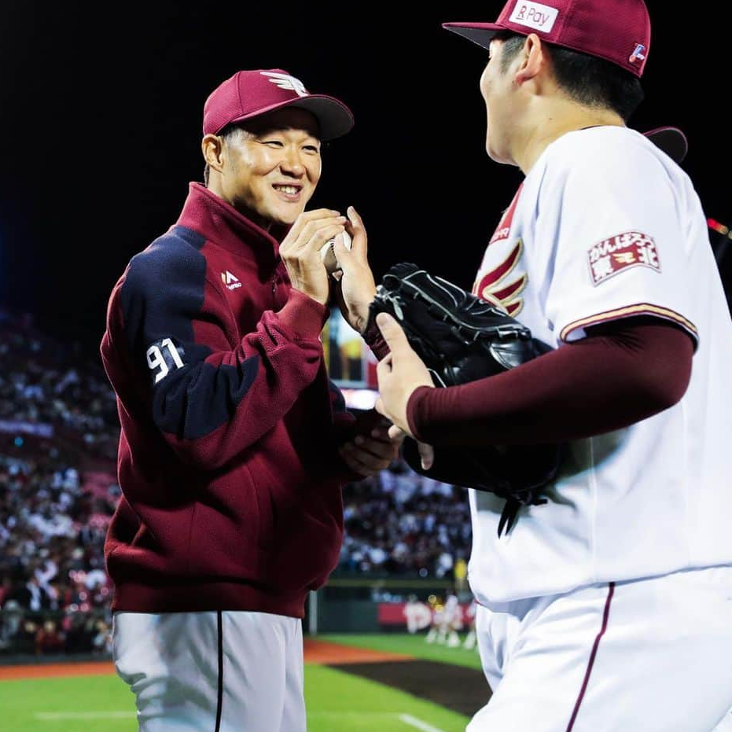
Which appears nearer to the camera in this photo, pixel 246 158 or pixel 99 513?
pixel 246 158

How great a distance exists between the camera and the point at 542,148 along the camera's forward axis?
6.05 feet

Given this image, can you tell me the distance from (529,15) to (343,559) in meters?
21.6

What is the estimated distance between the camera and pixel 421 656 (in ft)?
50.6

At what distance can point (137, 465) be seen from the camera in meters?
2.47

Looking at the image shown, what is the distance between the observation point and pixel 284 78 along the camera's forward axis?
2839mm

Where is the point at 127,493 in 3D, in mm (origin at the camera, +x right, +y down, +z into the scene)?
(-574, 307, 2482)

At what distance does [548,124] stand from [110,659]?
1476 centimetres

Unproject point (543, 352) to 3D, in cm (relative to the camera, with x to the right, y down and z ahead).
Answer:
(29, -2, 165)

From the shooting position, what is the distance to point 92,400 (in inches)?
1079

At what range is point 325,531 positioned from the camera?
102 inches

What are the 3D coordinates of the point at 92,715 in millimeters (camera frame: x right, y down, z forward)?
(-2276, 2911, 8579)

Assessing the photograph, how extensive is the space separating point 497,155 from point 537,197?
1.07ft

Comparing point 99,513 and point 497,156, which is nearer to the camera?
point 497,156

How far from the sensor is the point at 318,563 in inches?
102

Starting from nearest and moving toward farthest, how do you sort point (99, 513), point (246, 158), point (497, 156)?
point (497, 156), point (246, 158), point (99, 513)

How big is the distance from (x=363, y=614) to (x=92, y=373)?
40.3 feet

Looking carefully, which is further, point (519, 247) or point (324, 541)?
point (324, 541)

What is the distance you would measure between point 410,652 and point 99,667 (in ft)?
16.5

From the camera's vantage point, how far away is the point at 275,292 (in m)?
2.79

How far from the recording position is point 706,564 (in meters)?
1.56

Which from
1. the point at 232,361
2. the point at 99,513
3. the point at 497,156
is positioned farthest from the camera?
the point at 99,513

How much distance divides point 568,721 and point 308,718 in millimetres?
7455
